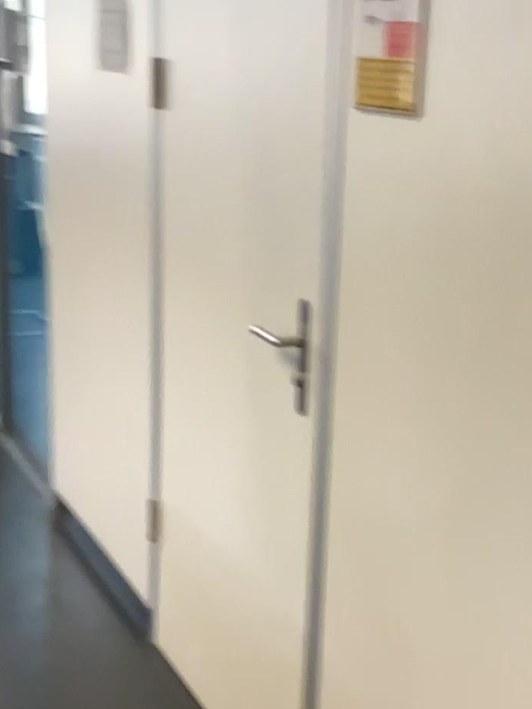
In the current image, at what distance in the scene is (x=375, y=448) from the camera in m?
2.17

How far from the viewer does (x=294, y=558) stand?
2500 millimetres

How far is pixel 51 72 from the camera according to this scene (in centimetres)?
373

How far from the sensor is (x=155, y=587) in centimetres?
342

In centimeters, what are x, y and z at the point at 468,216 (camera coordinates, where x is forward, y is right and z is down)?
(186, 31, -21)

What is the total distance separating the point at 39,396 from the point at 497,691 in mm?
2593

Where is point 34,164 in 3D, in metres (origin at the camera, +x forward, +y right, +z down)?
(3.85, -0.70, -0.58)

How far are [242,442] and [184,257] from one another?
57cm

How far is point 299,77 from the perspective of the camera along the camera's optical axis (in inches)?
97.0

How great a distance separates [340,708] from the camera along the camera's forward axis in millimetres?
2373

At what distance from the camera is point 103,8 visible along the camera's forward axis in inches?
148

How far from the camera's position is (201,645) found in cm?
305

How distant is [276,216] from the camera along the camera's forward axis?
98.2 inches

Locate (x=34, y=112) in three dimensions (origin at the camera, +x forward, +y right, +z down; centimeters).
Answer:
(380, -69, -72)
